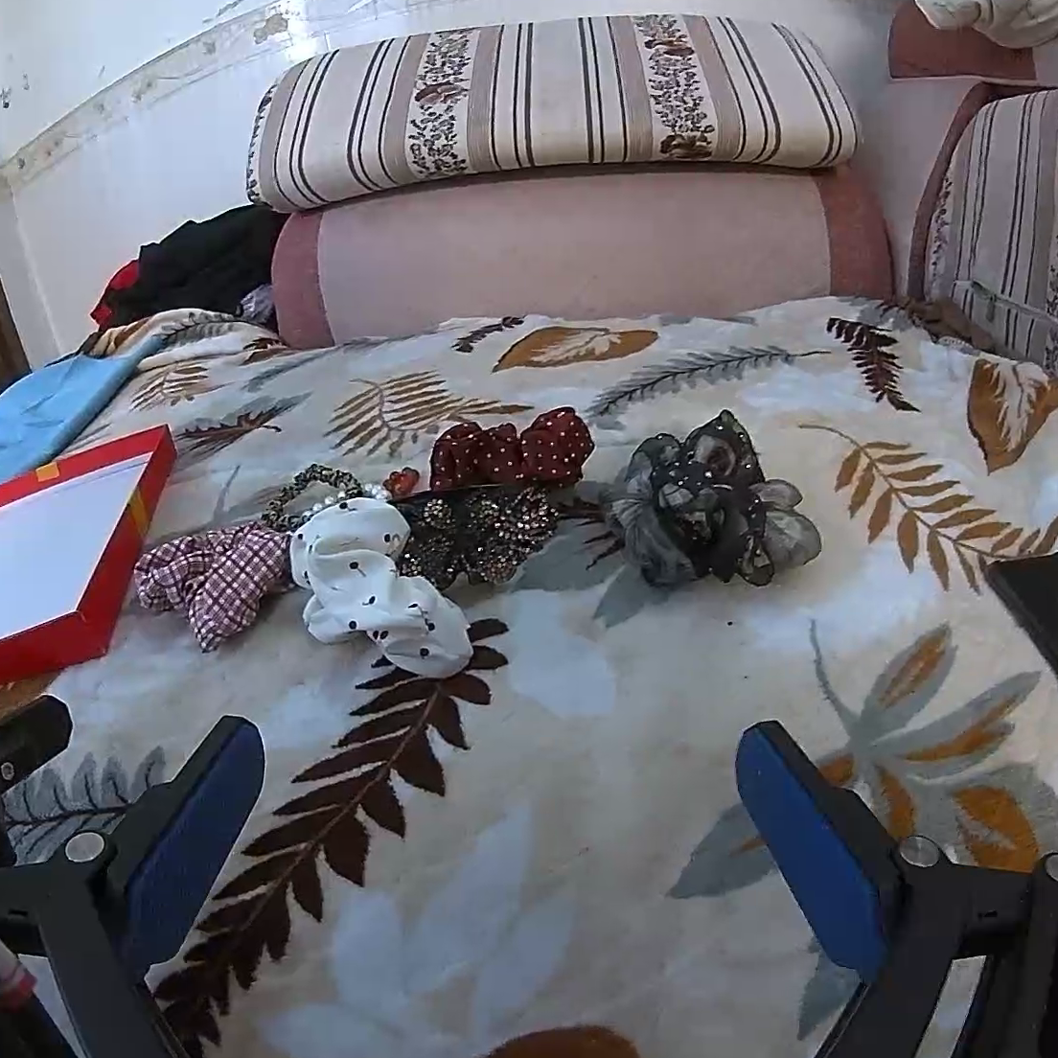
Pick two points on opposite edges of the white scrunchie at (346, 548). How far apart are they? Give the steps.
Physical size ~ 7.7 cm
Edge pixels: (318, 513), (419, 675)
Size in the image = sqrt((419 - 318)**2 + (675 - 513)**2) = 191 px
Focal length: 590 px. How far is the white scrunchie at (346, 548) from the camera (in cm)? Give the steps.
Depth = focal length * physical size / size in the image = 590 * 7.7 / 191 = 23.8 cm
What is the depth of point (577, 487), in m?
0.334
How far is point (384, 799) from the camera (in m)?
0.187
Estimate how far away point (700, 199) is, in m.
0.555
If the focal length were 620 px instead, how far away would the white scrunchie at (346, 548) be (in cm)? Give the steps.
Depth = focal length * physical size / size in the image = 620 * 7.7 / 191 = 25.0 cm
